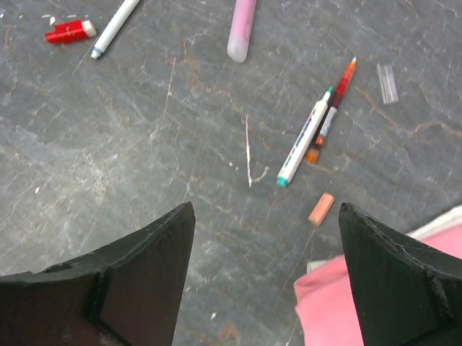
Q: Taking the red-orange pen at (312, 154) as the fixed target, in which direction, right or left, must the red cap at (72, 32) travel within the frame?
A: right
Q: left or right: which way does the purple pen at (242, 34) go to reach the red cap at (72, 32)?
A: left
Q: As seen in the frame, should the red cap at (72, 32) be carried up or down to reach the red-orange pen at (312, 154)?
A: down
